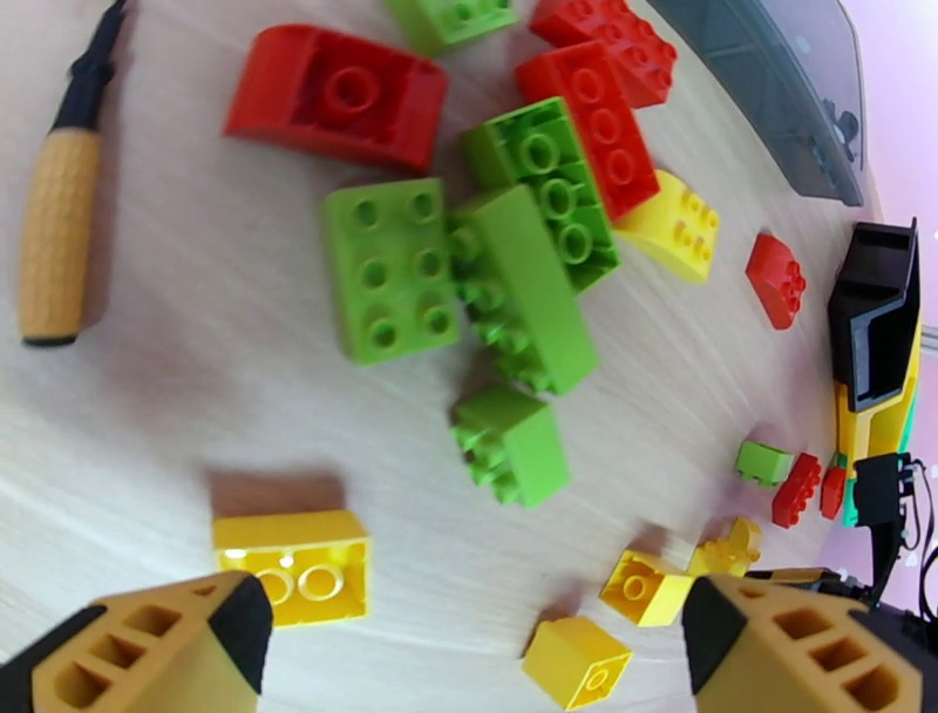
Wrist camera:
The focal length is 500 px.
Were the yellow brick @ (293, 565) exchanged with an item placed at the very middle of the picture, in which direction, right or left, would the item be carried? -> Left
If y increases upward from the bottom of the image, is the y of the yellow brick @ (293, 565) minus the y of the red arch brick @ (338, 95) positive or negative? -> Negative
